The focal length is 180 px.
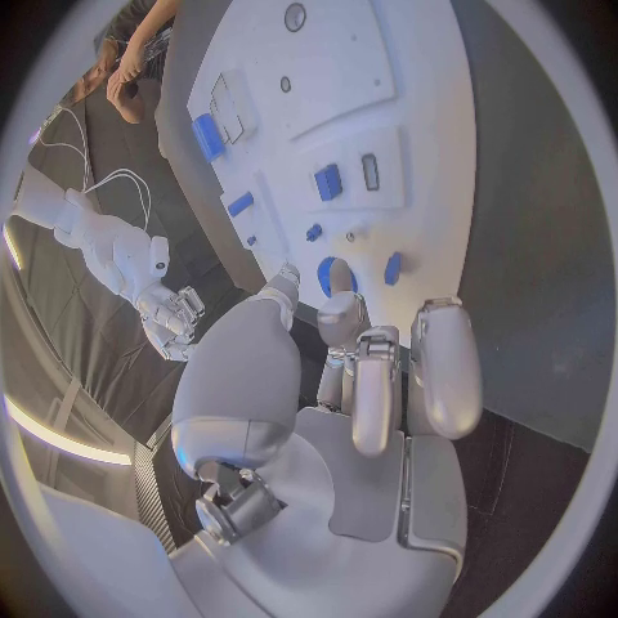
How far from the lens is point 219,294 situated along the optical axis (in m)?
1.126

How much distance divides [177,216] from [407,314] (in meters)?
1.107

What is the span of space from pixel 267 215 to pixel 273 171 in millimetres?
57

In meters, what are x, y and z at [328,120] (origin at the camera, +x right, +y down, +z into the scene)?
(0.013, -0.120, 0.108)

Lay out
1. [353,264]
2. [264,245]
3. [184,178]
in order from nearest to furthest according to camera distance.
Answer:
[353,264] < [264,245] < [184,178]

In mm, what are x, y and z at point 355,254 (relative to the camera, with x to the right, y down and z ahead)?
(49, -51, 194)

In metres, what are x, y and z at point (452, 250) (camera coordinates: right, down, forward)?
(0.114, -0.039, 0.113)

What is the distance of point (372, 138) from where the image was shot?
9.9cm

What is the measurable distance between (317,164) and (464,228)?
132 mm

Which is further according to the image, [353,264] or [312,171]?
[353,264]

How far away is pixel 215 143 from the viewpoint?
19.1 cm

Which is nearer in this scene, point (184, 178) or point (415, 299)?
point (415, 299)

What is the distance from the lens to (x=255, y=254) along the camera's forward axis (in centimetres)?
37.6

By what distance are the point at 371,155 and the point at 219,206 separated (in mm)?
378

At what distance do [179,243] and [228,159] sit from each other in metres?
0.858

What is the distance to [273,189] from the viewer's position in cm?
20.7

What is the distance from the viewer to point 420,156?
90 mm

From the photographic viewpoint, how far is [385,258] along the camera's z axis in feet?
0.552

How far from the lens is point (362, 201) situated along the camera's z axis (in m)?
0.138

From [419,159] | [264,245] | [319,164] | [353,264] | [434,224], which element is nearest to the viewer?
[419,159]

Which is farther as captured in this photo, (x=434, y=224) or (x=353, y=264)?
(x=353, y=264)

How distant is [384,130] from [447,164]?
0.153 feet

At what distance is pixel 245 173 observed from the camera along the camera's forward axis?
8.63 inches
